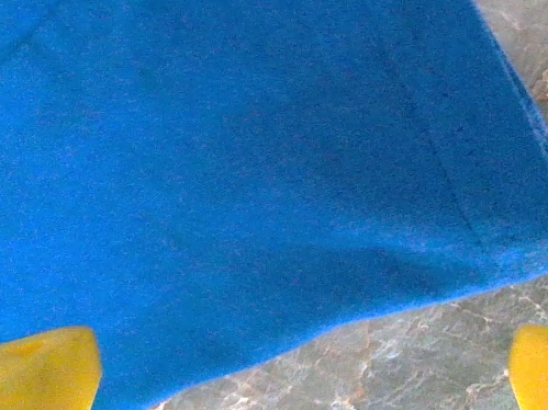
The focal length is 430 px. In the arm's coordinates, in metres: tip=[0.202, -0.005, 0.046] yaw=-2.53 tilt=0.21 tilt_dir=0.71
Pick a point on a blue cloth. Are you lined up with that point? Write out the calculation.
Blue cloth: at (235, 141)
Where the gripper would land: (324, 269)
Gap right in the image ≈ -0.023 m
Gap up in the image ≈ 0.035 m
Image right, in the arm's axes = (cos(yaw), sin(yaw)) = (cos(-2.53), sin(-2.53)) = (-0.819, -0.574)
Image up, in the arm's axes = (-sin(yaw), cos(yaw)) = (0.574, -0.819)
Move = gap right × image right + gap up × image up = -0.023 × (-0.819, -0.574) + 0.035 × (0.574, -0.819) = (0.039, -0.015) m
Target = tip + move = (0.202, -0.005) + (0.039, -0.015) = (0.241, -0.020) m
Length of the move = √(0.039² + (-0.015)²) = 0.042 m
Lined up (within 0.02 m)? 0.042 ≥ 0.02, so no
